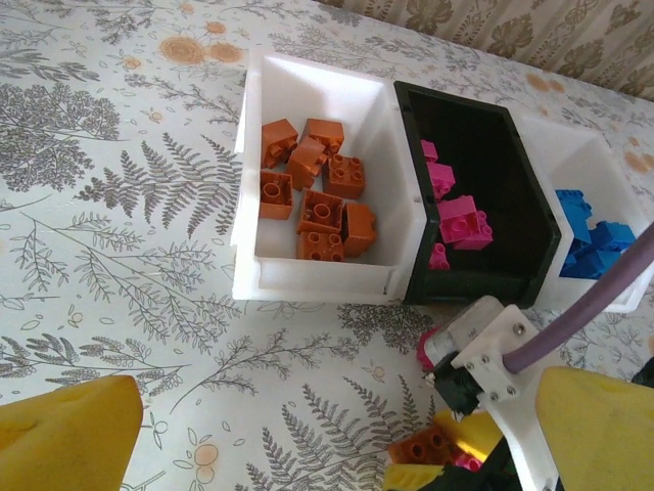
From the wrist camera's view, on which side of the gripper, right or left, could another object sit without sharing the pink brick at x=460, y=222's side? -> left
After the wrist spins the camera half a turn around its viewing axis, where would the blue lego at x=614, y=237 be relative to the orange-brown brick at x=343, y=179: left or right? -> left
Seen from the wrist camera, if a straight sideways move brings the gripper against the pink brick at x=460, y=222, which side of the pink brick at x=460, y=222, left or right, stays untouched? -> right
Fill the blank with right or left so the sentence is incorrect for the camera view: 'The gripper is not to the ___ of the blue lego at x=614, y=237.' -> left
